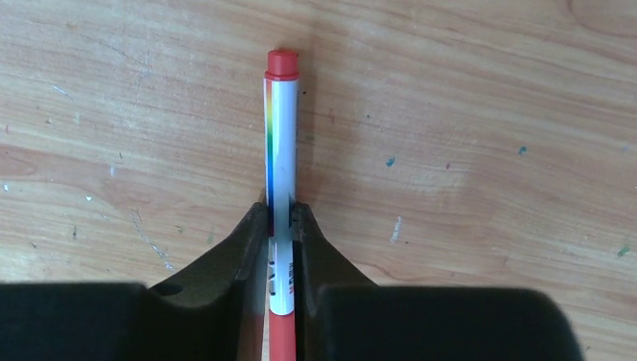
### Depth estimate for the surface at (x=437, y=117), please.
14 cm

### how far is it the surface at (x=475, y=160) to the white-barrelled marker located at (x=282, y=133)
7 cm

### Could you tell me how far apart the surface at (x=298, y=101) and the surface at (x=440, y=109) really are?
5 cm

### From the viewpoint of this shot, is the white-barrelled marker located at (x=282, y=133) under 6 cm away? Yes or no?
No

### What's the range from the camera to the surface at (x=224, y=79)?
13 cm

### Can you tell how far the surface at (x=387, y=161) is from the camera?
14 cm

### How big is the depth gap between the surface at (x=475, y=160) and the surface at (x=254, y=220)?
2 cm

